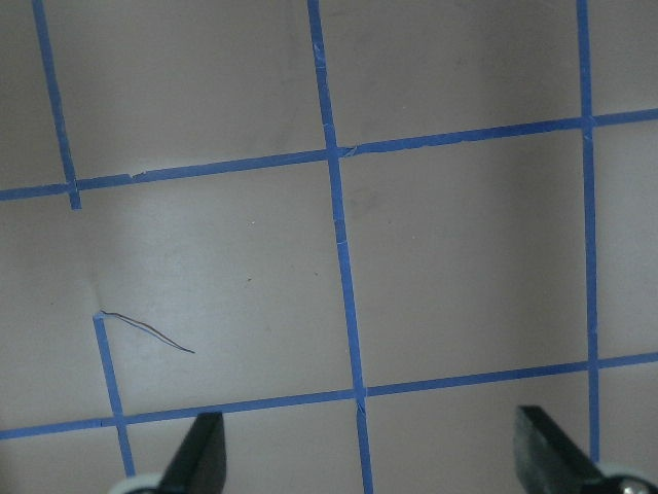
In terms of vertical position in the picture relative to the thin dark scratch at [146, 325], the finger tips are further down.
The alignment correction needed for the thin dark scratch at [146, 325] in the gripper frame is 194 millimetres left and 54 millimetres down.
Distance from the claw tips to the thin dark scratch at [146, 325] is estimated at 366 millimetres.
